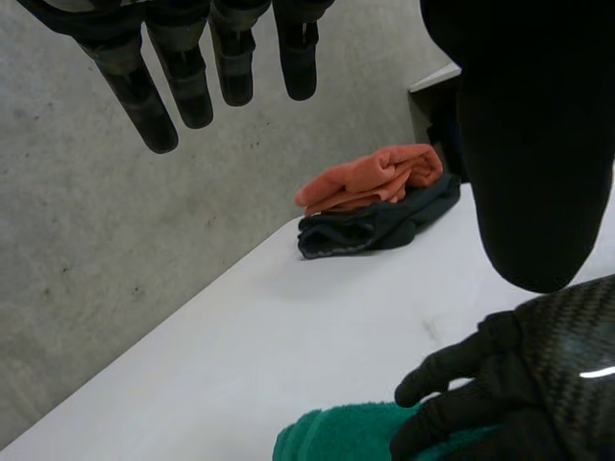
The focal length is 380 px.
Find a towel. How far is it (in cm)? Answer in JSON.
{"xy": [379, 177], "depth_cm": 53.6}
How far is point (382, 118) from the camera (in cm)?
144.5
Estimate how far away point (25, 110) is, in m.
0.564
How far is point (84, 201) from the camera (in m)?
0.614
